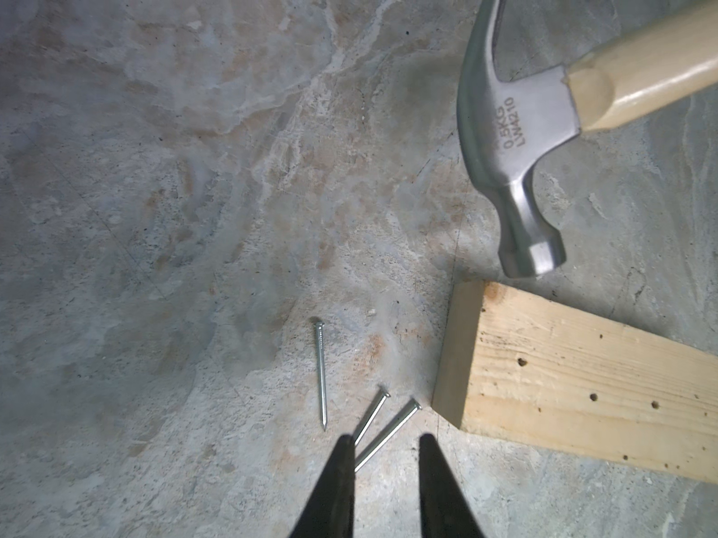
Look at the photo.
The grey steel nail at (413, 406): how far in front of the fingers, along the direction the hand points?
2.8 in along the approach axis.
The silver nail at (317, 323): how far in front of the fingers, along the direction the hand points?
3.4 in along the approach axis.
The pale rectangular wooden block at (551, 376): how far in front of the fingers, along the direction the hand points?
2.7 in along the approach axis.
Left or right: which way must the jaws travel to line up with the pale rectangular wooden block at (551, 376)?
Going by the photo, right.
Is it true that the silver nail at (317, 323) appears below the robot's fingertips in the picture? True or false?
False.
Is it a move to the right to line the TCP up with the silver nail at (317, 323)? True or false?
false
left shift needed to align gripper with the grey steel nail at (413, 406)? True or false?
false
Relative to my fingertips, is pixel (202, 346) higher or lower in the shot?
In the shot, pixel (202, 346) appears higher than the fingertips.
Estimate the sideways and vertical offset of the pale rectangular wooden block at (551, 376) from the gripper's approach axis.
You'd move 3.8 in right and 1.6 in down.
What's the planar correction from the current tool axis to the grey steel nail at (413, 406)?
It's 0.7 in right and 2.6 in down.
